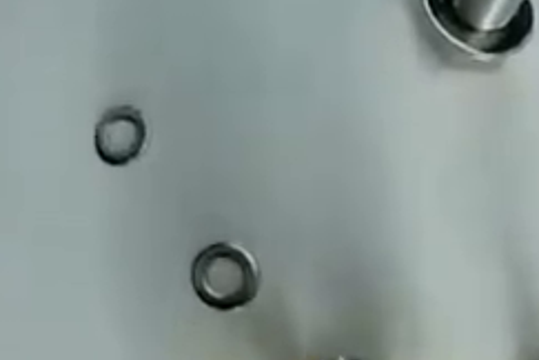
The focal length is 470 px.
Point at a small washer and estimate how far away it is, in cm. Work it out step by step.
Position in the image: (220, 261)
Opposite edges: (191, 276), (258, 276)
Span in the image = 258 − 191 = 67 px
Real span ≈ 2.0 cm
Depth = focal length × real span / span in the image = 470 × 2.0 / 67 = 14.0 cm
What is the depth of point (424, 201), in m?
0.135
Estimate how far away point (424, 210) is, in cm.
13.4
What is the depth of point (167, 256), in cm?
13.1
